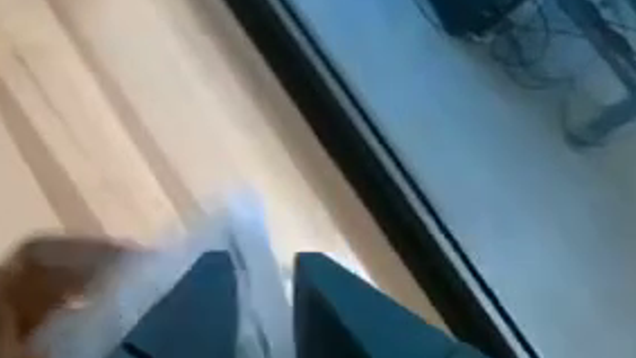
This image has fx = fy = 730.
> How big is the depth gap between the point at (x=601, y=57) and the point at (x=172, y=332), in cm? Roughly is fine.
by 293 cm
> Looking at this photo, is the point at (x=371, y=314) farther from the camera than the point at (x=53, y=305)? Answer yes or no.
No
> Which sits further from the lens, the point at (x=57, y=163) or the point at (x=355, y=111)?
The farther one is the point at (x=355, y=111).
